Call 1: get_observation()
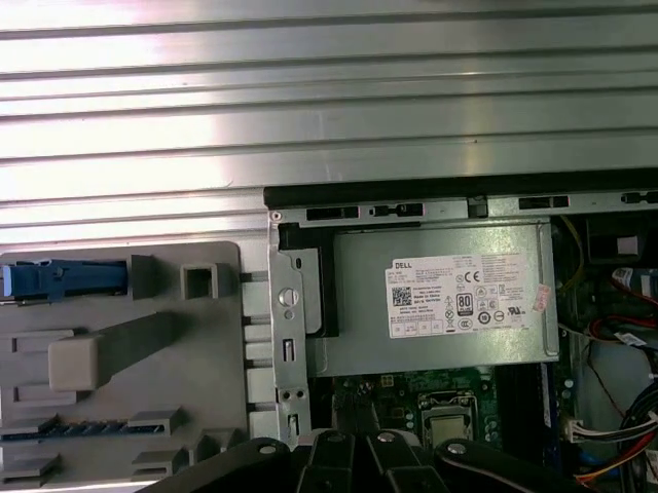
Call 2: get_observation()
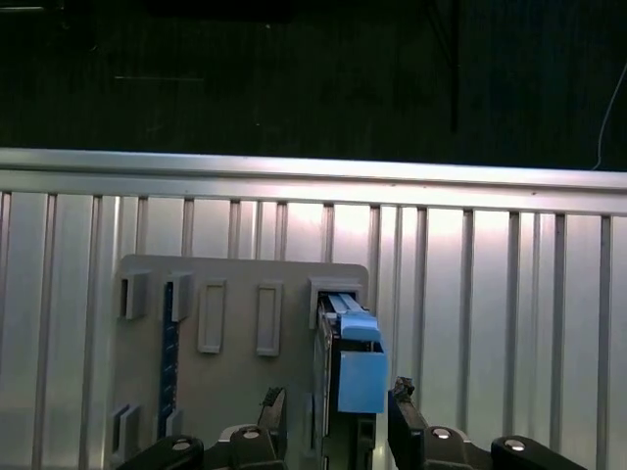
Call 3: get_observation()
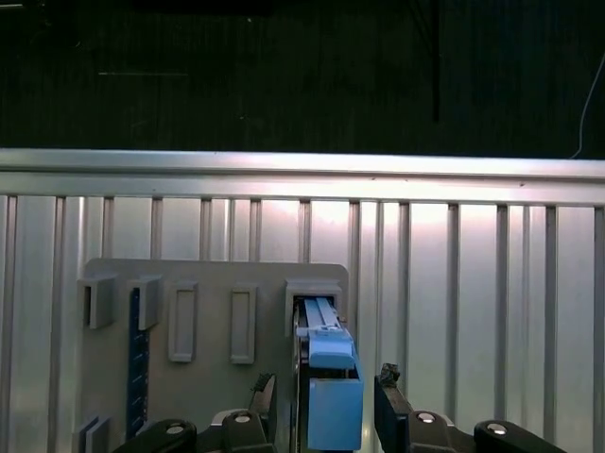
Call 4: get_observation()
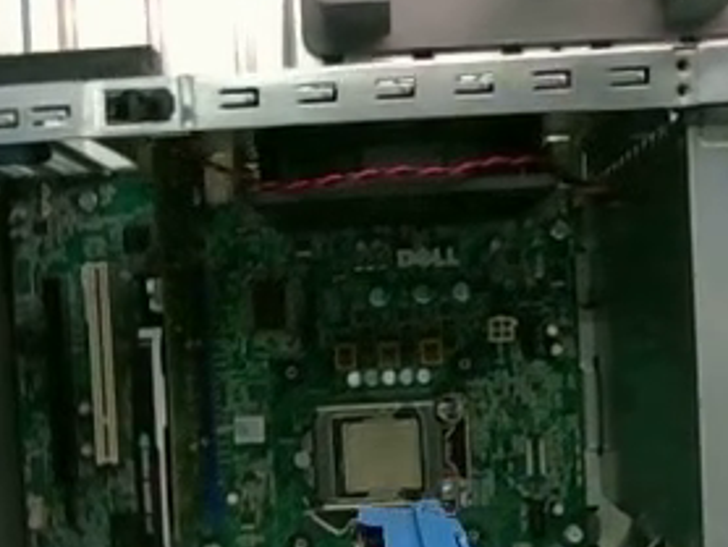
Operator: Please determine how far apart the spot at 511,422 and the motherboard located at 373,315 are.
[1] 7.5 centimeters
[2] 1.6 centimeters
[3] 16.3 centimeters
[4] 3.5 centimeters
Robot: [1] 7.5 centimeters
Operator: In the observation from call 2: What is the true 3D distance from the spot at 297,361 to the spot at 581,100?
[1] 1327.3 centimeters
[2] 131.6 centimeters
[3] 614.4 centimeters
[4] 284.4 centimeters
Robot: [2] 131.6 centimeters
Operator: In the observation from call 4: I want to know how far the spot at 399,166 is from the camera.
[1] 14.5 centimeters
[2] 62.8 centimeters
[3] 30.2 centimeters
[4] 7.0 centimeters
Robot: [3] 30.2 centimeters
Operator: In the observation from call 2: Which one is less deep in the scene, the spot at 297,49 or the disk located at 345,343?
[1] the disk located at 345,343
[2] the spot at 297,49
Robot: [1] the disk located at 345,343
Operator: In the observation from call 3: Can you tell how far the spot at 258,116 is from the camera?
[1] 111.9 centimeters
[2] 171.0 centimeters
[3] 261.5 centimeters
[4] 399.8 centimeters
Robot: [1] 111.9 centimeters
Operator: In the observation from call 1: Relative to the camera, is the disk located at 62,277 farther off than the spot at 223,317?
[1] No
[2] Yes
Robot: [1] No
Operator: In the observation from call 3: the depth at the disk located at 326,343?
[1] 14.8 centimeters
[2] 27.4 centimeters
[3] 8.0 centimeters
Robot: [1] 14.8 centimeters
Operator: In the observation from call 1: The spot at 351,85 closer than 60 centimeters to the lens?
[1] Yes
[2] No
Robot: [1] Yes
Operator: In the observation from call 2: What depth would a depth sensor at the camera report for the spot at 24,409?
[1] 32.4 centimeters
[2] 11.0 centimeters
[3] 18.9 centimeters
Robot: [1] 32.4 centimeters
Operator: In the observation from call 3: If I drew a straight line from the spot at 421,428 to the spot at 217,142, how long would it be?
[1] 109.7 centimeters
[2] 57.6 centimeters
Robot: [1] 109.7 centimeters
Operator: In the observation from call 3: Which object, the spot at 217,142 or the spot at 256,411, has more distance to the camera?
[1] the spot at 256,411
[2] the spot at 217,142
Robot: [2] the spot at 217,142
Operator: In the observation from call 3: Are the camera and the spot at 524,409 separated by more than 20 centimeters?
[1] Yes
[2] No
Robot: [1] Yes
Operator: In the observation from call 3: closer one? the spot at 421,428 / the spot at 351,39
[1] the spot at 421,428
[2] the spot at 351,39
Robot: [1] the spot at 421,428
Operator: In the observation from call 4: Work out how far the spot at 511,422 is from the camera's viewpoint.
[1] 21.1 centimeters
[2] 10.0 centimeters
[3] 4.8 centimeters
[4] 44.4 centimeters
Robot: [4] 44.4 centimeters
